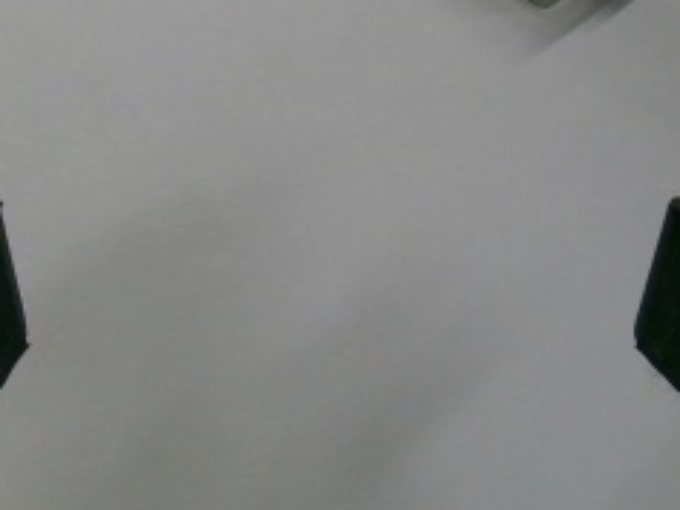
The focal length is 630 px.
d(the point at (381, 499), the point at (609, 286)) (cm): 10
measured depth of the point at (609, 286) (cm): 21
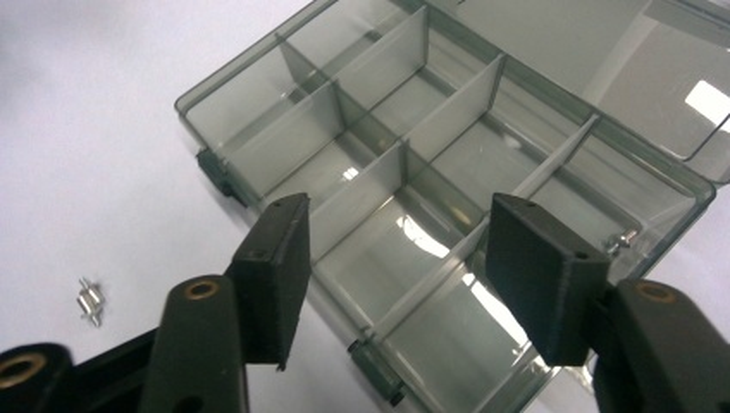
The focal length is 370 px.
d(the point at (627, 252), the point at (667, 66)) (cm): 11
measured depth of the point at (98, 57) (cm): 26
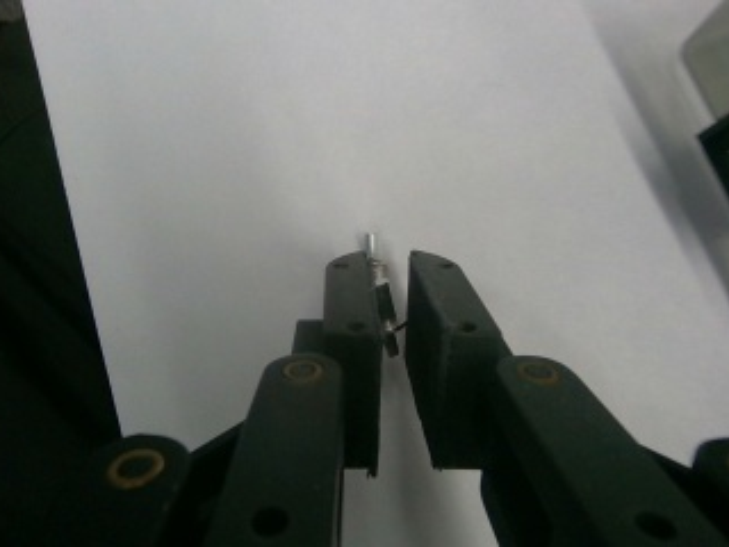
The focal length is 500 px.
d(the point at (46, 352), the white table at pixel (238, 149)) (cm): 10
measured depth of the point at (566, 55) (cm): 13
